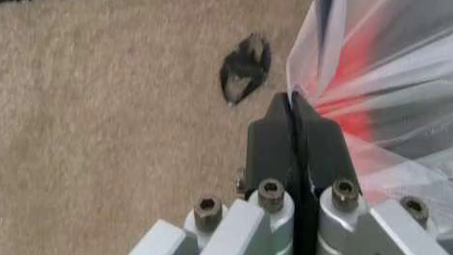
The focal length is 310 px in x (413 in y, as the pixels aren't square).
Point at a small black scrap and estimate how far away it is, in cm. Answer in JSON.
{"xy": [245, 70], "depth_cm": 49.4}
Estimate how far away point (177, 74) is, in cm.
47.2
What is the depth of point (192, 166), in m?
0.44
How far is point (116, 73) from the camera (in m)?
0.46
